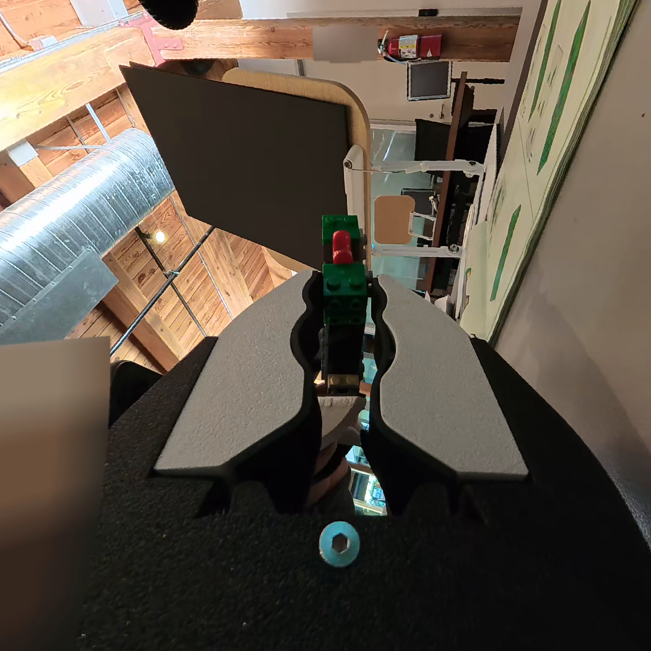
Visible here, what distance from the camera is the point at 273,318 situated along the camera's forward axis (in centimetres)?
10.2

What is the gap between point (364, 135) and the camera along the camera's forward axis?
1.271ft

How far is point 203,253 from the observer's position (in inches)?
165.38

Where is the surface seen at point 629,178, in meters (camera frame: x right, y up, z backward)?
(0.085, 0.041, -0.090)

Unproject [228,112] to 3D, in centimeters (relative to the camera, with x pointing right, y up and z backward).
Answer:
(-13.6, 30.4, -48.4)

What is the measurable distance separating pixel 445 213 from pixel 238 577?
202.0cm

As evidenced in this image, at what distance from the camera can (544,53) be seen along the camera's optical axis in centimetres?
20.9

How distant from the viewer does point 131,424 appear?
7.4 cm

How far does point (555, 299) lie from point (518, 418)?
8.4cm

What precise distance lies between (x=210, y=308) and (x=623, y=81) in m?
4.875

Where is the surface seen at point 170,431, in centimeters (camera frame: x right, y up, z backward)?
(-3.0, -2.1, -7.2)

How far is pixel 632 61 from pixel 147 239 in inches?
154.21

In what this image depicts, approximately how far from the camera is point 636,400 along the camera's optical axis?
7.5 centimetres

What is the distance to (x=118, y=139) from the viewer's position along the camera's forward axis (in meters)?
2.173

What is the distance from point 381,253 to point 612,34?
44.3 cm

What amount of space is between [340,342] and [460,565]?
0.384 ft

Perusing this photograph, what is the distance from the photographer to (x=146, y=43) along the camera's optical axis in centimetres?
236.5

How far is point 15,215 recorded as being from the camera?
5.706 ft
